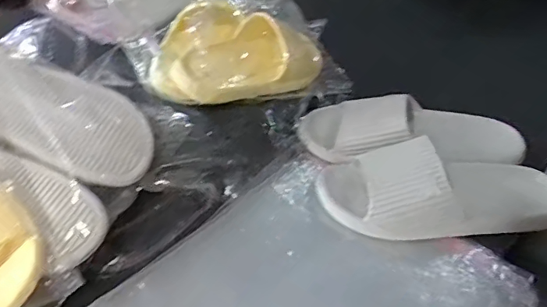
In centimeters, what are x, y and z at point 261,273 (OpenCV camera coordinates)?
(-1.4, 13.1, 53.1)

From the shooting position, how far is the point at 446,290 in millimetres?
511

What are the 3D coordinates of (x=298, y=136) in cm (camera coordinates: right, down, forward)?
(3.3, -2.2, 64.3)

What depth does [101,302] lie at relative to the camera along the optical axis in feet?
1.509

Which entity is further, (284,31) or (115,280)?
(284,31)

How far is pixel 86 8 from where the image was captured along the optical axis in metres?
0.942

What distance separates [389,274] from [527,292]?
13.6 cm

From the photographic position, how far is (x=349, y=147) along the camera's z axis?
2.121ft

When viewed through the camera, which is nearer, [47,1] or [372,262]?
[372,262]

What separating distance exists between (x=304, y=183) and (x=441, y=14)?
2.194ft

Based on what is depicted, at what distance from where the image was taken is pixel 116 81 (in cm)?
64.9

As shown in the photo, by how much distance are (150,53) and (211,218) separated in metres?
0.222

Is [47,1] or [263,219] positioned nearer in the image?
[263,219]

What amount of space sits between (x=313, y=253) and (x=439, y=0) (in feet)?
2.417

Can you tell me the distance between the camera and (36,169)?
0.531m

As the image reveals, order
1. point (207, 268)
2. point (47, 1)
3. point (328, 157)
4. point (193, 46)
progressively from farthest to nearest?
point (47, 1), point (328, 157), point (193, 46), point (207, 268)

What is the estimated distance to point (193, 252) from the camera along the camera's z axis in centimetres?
53.3

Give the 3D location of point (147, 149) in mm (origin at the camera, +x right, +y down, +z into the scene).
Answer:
(-146, -5, 564)

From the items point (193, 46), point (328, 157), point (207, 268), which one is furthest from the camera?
point (328, 157)

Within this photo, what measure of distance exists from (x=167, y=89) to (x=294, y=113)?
167 millimetres

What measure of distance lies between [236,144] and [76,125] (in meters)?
0.188

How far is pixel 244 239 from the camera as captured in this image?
1.818 feet

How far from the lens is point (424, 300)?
0.508m
